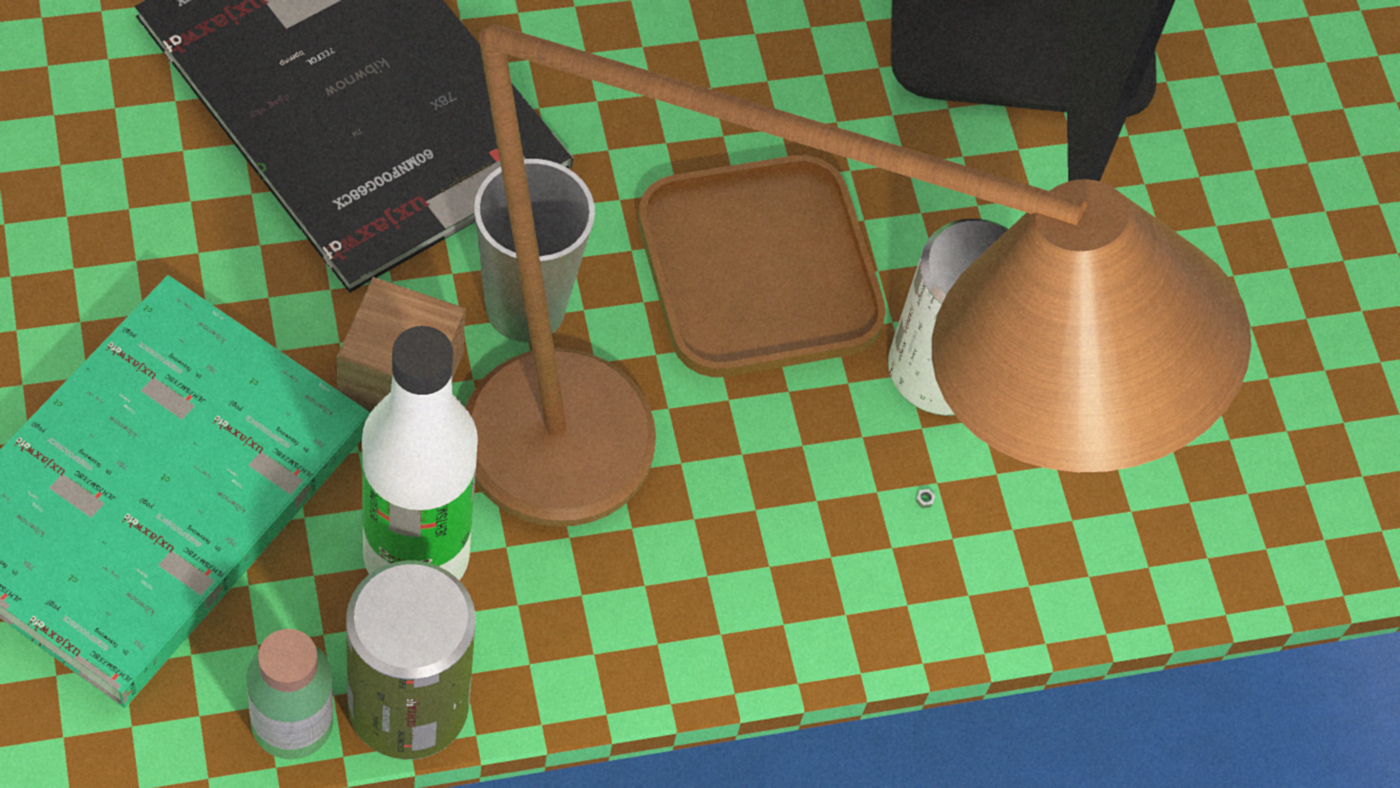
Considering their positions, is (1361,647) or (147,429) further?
(1361,647)

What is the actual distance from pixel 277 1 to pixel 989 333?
67.5cm

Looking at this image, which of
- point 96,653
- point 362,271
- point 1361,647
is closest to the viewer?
point 96,653

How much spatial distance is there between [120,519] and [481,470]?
20.3 cm

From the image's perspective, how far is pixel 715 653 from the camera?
157.8cm

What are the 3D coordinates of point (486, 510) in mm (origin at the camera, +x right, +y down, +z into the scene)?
(-122, 67, 1606)

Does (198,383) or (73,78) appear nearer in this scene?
(198,383)

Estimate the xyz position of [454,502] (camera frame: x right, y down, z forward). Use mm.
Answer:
(-129, 57, 1483)

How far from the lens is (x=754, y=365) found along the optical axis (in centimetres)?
165.9

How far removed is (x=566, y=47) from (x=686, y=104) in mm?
69

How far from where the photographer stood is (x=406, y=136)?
1.707 m

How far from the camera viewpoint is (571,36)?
5.804 ft

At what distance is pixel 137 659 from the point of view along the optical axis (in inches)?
59.77

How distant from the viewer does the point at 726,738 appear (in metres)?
1.579

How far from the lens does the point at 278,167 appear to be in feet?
5.537

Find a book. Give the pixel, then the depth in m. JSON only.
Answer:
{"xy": [158, 485], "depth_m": 1.568}

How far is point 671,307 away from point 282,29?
0.997 ft

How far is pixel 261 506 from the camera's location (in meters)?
1.569
